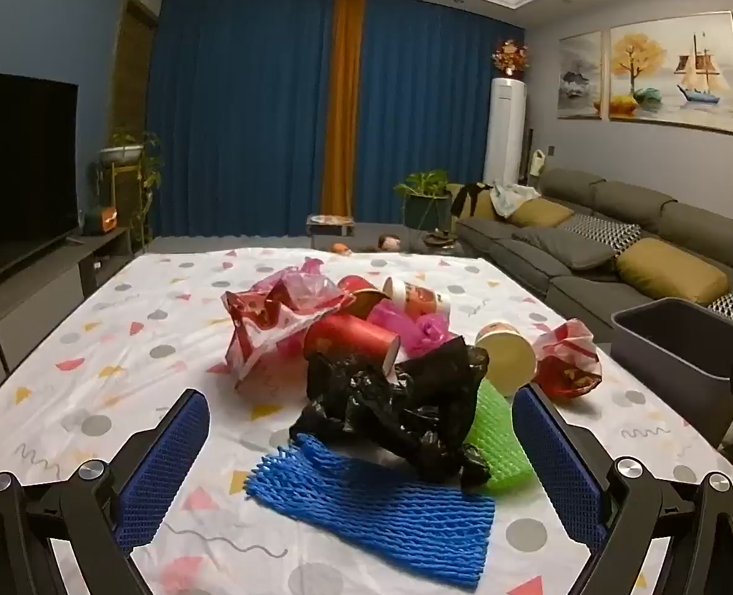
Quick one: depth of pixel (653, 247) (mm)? 1568
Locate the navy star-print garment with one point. not in frame
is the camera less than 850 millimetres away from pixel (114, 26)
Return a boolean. false
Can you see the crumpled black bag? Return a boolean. true
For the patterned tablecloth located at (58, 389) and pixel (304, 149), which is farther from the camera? pixel (304, 149)
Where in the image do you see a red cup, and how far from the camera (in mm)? (354, 343), 364 millimetres
